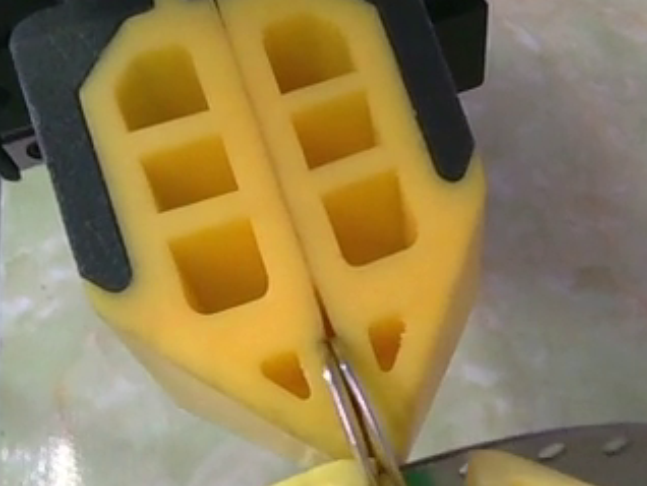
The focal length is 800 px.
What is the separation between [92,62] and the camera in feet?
0.339

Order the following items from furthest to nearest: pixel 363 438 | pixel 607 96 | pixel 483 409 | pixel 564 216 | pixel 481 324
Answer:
pixel 607 96 → pixel 564 216 → pixel 481 324 → pixel 483 409 → pixel 363 438

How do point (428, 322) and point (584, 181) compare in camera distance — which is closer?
point (428, 322)

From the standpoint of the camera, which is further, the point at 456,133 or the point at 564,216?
the point at 564,216

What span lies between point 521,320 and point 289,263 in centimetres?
23.6

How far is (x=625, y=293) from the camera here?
1.041 feet

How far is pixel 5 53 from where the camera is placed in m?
0.128

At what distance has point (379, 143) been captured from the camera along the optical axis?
0.101 metres

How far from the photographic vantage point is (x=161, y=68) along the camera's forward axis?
105mm

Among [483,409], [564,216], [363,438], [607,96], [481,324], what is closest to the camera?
[363,438]

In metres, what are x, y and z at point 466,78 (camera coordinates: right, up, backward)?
(0.031, 0.036, -0.167)

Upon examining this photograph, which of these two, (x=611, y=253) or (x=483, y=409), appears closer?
(x=483, y=409)

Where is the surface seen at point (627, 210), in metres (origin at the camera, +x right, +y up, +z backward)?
(0.135, 0.014, -0.341)

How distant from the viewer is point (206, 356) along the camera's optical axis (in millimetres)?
96

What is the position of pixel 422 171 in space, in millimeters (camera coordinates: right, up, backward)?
(13, 9, -99)

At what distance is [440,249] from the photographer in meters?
0.098

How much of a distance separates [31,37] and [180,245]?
3.4 cm

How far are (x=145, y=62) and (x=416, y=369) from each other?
0.171 feet

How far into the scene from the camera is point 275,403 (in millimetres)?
95

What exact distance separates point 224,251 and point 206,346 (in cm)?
1.2

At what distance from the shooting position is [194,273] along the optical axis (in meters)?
0.102
